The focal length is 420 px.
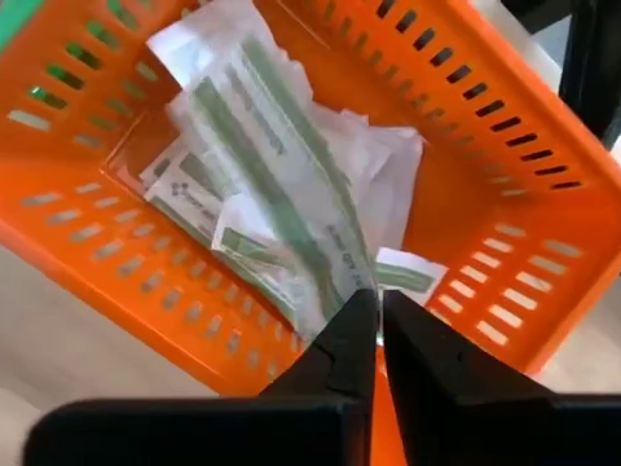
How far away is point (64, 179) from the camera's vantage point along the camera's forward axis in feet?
0.410

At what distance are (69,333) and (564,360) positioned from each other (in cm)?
20.3

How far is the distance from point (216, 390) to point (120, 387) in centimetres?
7.3

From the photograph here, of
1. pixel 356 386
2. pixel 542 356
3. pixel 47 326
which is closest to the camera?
pixel 356 386

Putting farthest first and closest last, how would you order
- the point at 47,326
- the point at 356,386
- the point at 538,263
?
the point at 47,326
the point at 538,263
the point at 356,386

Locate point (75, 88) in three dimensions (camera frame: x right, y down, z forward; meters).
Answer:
(-0.062, -0.038, 0.115)

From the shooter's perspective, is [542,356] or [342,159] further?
[342,159]

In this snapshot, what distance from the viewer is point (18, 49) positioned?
0.093 m

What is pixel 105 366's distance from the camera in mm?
160

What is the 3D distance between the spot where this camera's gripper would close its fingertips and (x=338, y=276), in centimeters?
2.1

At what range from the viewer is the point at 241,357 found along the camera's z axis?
0.118m

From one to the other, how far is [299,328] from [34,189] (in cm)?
8.6

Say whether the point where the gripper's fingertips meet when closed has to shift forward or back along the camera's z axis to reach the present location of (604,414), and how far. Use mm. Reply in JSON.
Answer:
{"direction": "back", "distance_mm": 75}

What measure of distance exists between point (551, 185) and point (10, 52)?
0.485ft

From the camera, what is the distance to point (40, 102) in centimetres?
10.8

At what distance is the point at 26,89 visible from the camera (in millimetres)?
102

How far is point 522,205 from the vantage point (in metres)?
0.150

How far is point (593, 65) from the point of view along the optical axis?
12.6cm

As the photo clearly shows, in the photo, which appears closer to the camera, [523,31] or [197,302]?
[197,302]

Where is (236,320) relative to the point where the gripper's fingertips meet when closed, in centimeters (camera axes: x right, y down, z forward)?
(-4.1, 0.8, 2.2)

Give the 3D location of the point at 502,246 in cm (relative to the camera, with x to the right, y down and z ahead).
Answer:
(7.1, 0.5, 15.1)

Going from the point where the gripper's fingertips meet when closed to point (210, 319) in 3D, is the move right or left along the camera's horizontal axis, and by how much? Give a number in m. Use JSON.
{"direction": "left", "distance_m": 0.047}

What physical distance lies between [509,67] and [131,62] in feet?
0.345

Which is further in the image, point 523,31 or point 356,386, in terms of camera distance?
point 523,31

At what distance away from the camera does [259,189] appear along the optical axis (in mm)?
132

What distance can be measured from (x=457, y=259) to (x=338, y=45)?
0.299 feet

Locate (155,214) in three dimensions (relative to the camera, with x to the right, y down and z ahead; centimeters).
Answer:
(-5.2, -0.6, 14.5)
